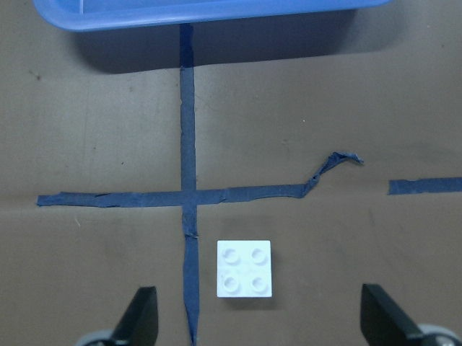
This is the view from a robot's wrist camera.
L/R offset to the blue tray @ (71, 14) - left by 0.118 meters
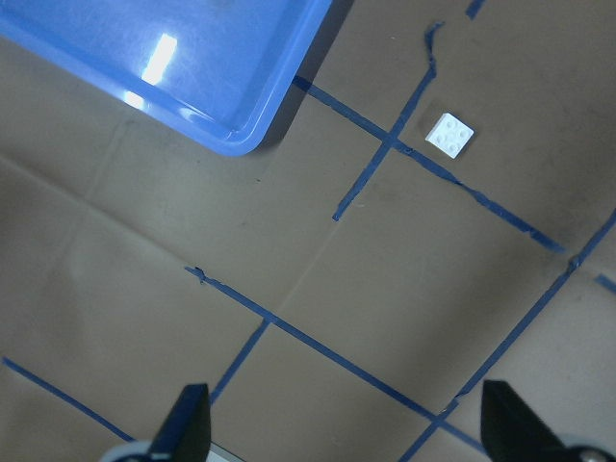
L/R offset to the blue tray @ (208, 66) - left by 0.116 meters
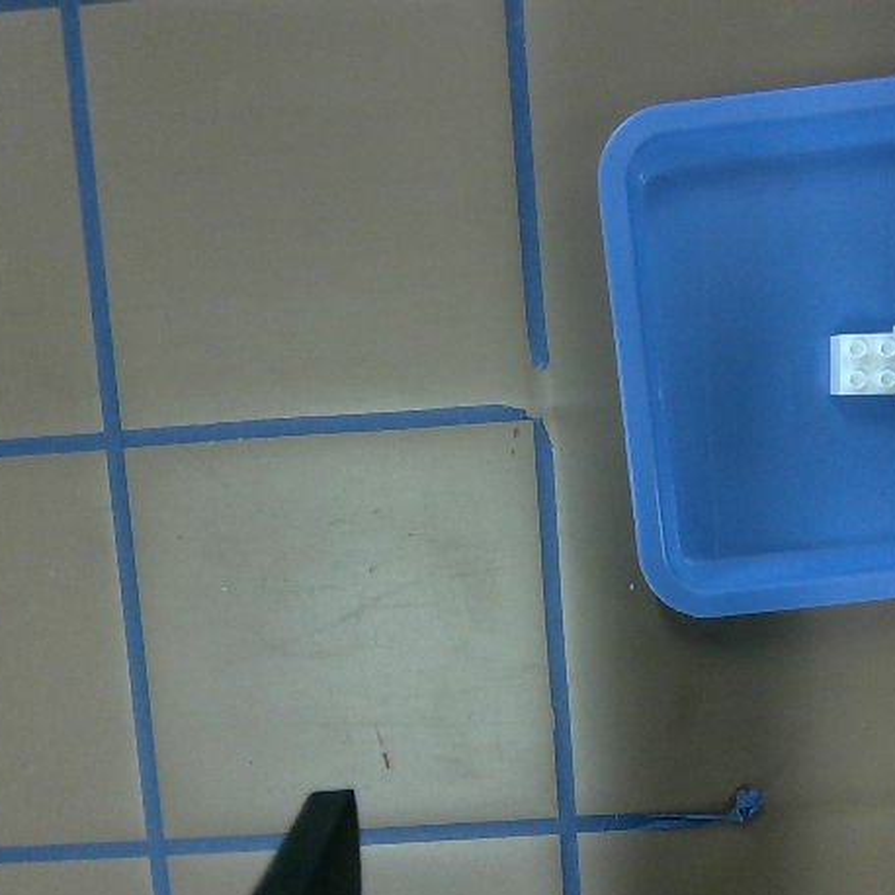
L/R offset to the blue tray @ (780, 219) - right by 0.099 meters
